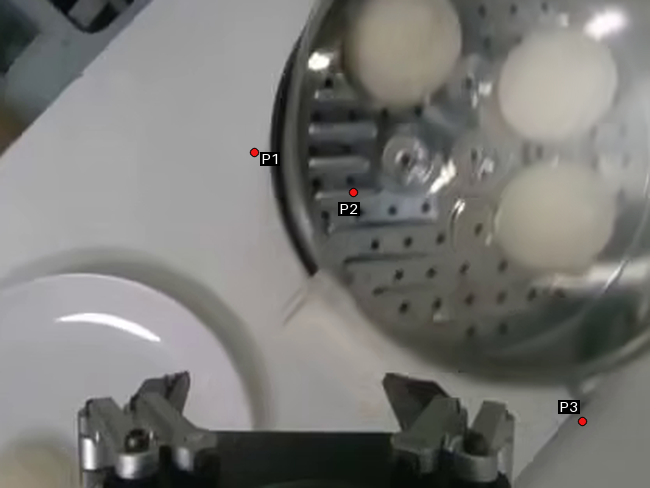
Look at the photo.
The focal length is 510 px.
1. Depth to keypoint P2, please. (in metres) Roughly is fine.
approximately 0.37 m
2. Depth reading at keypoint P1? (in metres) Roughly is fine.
approximately 0.50 m
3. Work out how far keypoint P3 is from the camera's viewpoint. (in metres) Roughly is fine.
approximately 0.56 m
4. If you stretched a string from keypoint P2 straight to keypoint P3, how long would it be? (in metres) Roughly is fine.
approximately 0.39 m
